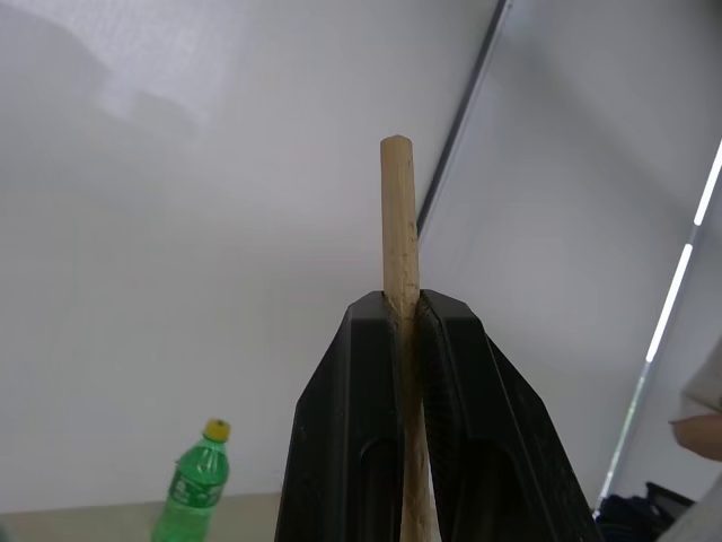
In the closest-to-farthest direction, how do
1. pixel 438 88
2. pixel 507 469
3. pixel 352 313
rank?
pixel 507 469
pixel 352 313
pixel 438 88

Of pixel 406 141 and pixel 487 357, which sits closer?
pixel 487 357

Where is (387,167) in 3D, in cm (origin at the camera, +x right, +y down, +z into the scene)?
(0.7, -2.5, 10.9)

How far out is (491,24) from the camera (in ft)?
2.753

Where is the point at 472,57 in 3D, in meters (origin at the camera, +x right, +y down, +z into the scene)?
(0.209, -0.395, 0.835)

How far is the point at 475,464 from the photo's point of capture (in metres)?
0.062

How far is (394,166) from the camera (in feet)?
0.351

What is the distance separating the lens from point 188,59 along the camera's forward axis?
57.6 cm

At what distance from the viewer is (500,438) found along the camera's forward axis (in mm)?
60

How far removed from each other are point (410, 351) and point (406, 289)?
1.3 cm

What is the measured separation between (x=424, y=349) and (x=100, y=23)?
24.09 inches

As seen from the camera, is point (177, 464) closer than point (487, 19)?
Yes

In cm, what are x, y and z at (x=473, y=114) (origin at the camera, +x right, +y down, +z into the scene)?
(21.4, -29.3, 84.8)

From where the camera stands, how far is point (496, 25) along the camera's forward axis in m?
0.840

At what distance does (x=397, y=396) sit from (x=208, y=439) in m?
0.553

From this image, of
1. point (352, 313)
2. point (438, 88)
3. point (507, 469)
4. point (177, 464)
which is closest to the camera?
point (507, 469)

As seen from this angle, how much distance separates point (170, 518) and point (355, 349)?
1.870ft

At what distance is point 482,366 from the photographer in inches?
2.72

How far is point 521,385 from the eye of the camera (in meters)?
0.070

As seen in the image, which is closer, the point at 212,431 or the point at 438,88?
the point at 212,431

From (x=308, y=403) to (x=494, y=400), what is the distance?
27 millimetres

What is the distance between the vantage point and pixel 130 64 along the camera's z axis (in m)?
0.542
